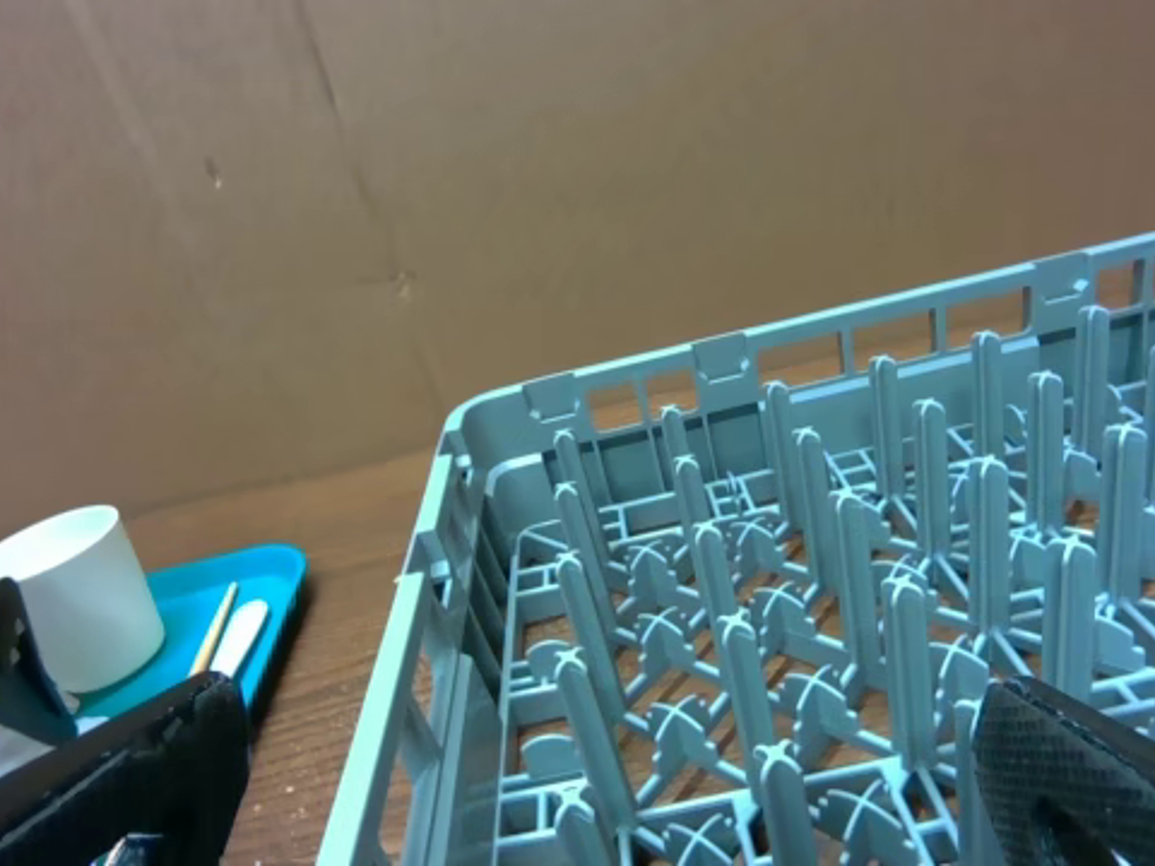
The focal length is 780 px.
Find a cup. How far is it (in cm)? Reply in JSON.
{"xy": [70, 564], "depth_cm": 39.0}
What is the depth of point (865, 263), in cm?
59.3
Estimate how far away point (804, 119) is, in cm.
54.6
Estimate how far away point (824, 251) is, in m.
0.588
